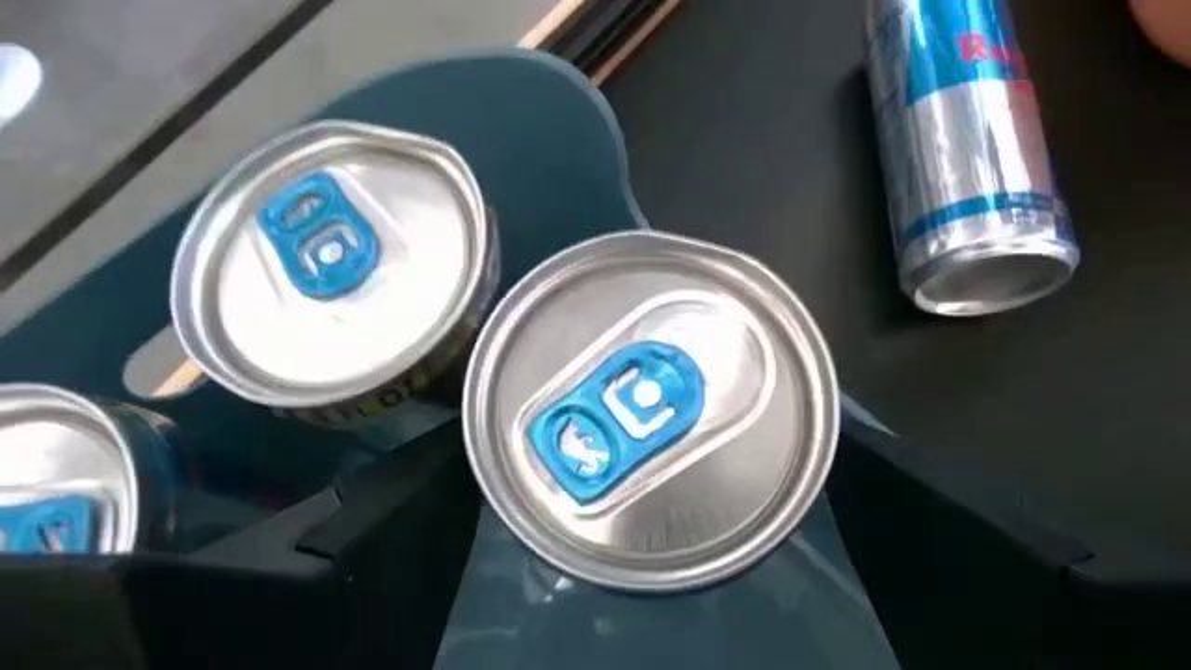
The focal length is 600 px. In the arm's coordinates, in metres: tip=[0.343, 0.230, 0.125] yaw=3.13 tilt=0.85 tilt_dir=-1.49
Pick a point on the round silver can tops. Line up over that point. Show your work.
Round silver can tops: pixel (646, 419)
Spot straight below the gripper: (656, 446)
Error right in the image: about 0.000 m
Error up in the image: about -0.006 m (measured in the arm's xy plane; from this camera angle, the point appears above the landing spot)
Image right, in the arm's axes = (cos(yaw), sin(yaw)) = (cos(3.13), sin(3.13)) = (-1.000, 0.012)
Image up, in the arm's axes = (-sin(yaw), cos(yaw)) = (-0.012, -1.000)
Move = error right * image right + error up * image up = 0.000 * (-1.000, 0.012) + (-0.006) * (-0.012, -1.000) = (0.000, 0.006) m
Goal = tip + move = (0.343, 0.230) + (0.000, 0.006) = (0.343, 0.236) m
Length of the move = sqrt(0.000^2 + 0.006^2) = 0.006 m
Lined up already (within 0.02 m)? 0.006 < 0.02, so yes
